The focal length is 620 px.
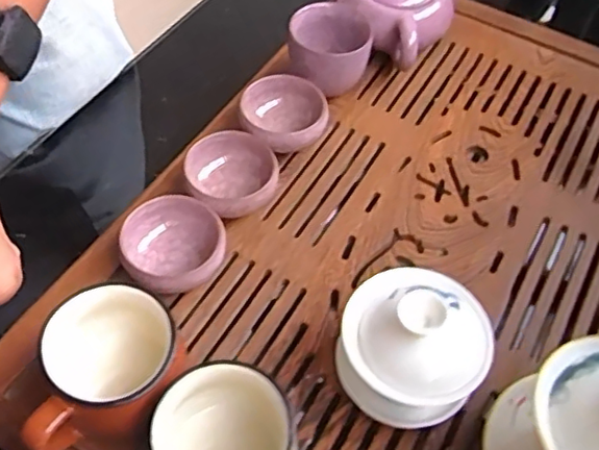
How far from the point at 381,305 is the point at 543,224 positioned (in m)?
0.177

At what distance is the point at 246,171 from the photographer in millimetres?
456

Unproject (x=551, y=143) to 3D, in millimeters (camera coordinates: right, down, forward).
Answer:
(206, -67, 513)

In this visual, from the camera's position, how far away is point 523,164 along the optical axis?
19.48 inches

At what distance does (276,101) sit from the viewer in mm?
486

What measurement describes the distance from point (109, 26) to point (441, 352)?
0.347m

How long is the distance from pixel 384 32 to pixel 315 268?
8.69 inches

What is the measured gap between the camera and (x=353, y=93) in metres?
0.529

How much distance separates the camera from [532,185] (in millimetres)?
480

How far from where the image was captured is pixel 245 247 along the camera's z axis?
1.403 feet

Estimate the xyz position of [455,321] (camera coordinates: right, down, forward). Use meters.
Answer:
(0.085, 0.052, 0.338)

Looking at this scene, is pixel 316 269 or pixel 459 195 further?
pixel 459 195

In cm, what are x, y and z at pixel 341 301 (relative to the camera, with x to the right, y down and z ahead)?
(2.8, 5.1, 41.3)

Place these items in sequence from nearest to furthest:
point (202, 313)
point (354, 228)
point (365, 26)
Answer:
point (202, 313)
point (354, 228)
point (365, 26)

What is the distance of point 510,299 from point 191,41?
0.402 meters

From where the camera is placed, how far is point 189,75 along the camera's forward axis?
2.032 ft

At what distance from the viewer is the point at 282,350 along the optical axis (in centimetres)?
39.1

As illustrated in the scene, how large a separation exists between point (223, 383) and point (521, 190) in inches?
11.01

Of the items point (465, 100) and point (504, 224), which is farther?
point (465, 100)

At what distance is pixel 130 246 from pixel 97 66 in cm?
16.7

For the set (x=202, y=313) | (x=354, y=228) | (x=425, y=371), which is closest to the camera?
(x=425, y=371)

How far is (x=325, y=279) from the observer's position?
0.420m
